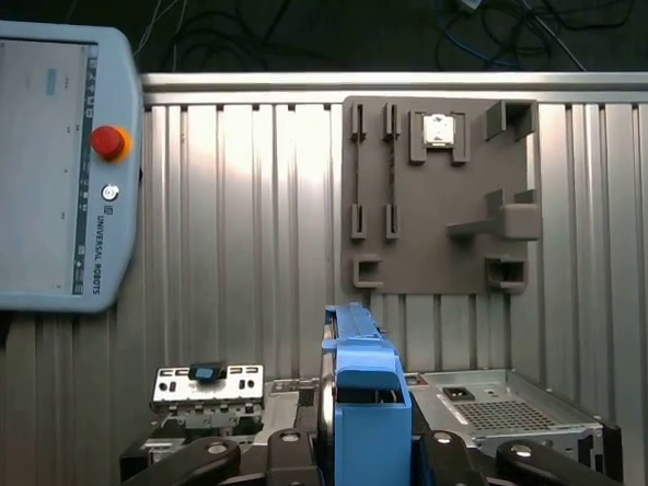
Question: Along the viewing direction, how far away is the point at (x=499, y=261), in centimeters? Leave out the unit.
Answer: 44.4

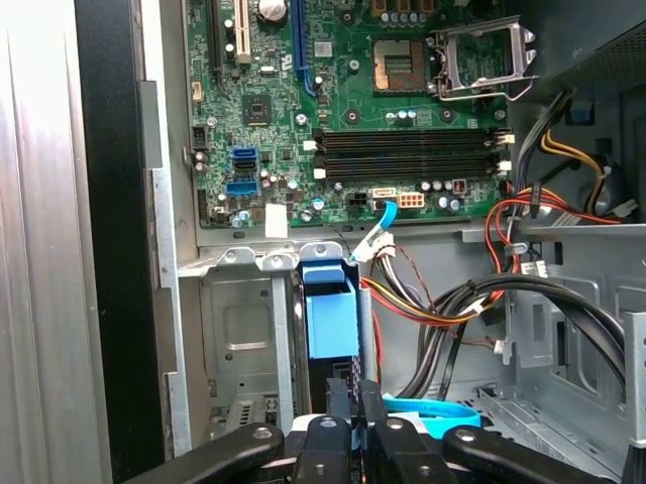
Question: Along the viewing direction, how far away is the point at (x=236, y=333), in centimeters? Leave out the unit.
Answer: 32.0

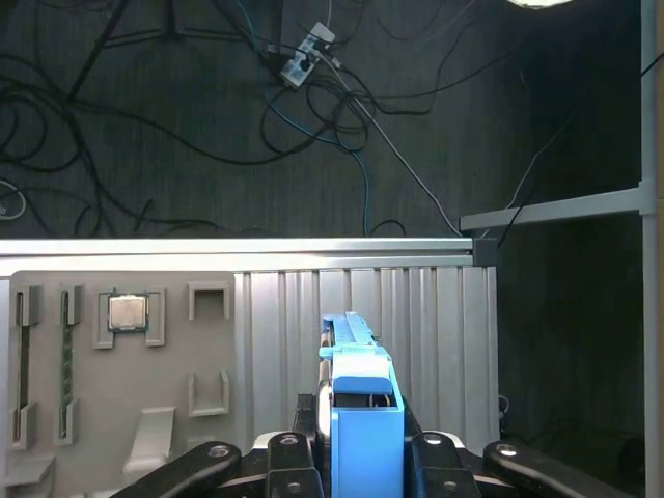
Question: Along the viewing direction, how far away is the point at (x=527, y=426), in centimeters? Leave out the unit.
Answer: 155.0

